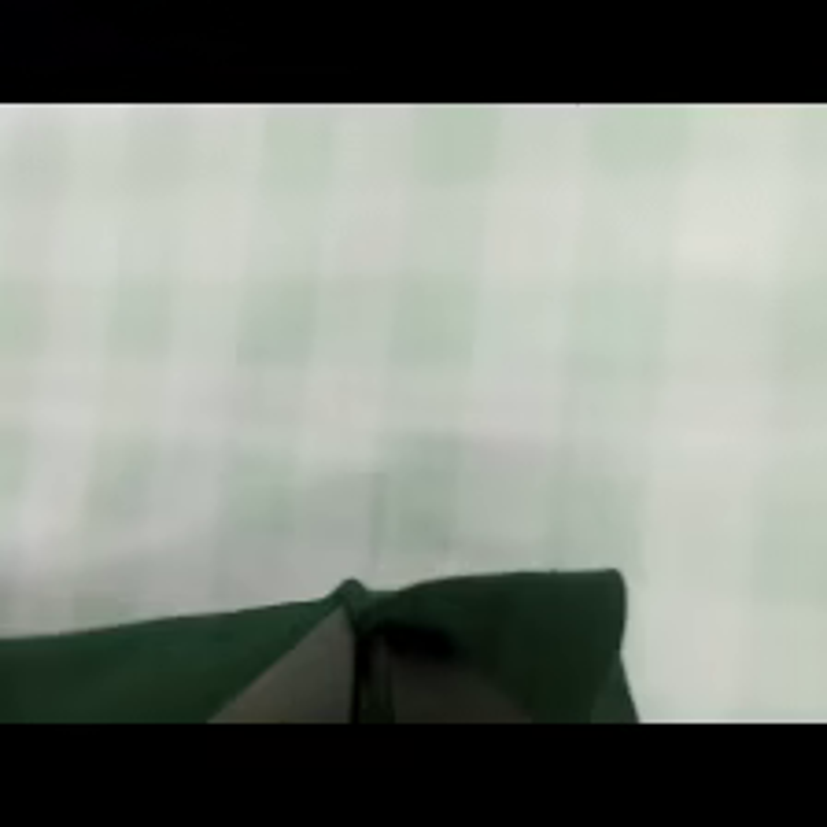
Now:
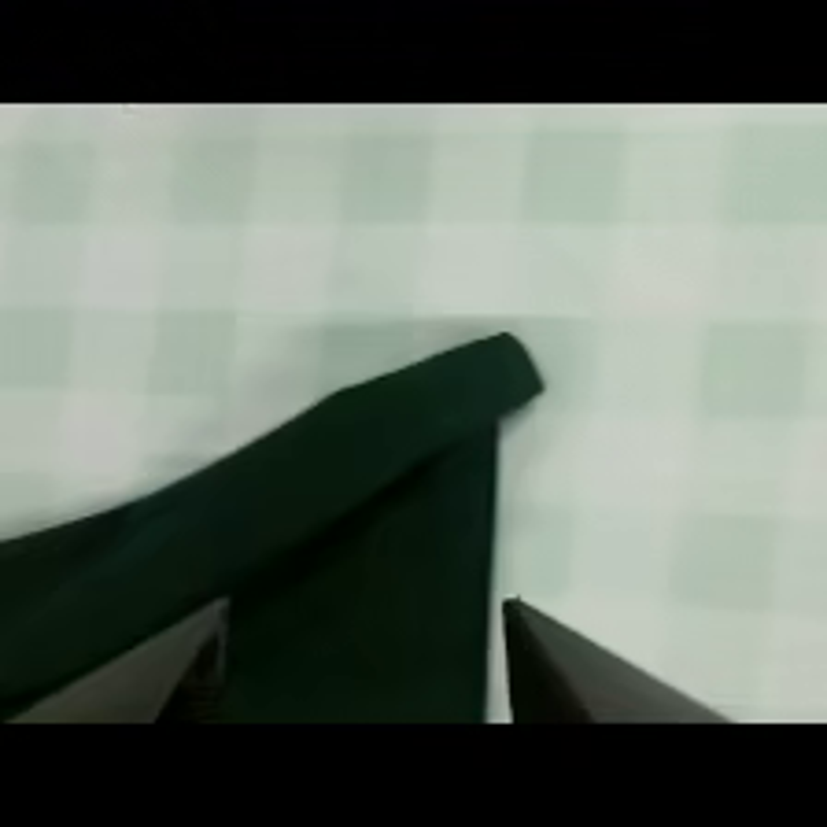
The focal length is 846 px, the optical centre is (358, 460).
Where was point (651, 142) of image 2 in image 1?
out of view
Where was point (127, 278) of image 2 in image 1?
[367, 243]
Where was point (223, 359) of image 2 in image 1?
[462, 323]
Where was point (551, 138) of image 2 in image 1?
out of view
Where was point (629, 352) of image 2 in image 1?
out of view
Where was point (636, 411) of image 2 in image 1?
out of view
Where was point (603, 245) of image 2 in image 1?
out of view
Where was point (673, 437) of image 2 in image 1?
out of view
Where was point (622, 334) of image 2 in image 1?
out of view
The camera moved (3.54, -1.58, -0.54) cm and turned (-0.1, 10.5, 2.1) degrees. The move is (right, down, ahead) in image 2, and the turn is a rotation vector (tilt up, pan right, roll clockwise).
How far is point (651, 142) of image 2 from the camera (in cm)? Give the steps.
Same point in image 1: out of view, so can't triangulate
Depth by eye ≈ 34.1 cm
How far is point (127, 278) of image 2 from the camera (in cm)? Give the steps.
Same point in image 1: (367, 243)
Lens distortion: small
Corrected for the turn = (367, 243) rotated by (0.1, -10.5, -2.1) degrees = (202, 241)
Shift in x = 202 − 127 = 75 px
Pixels from centre = 202 − 358 = -156 px
Depth = (focal length × move right − pixels from centre × move ahead) / shift = (846 × 3.54 − (-156) × (-0.54)) / 75 = (2994.84 − 84.24) / 75 = 2910.6 / 75 = 38.8 cm
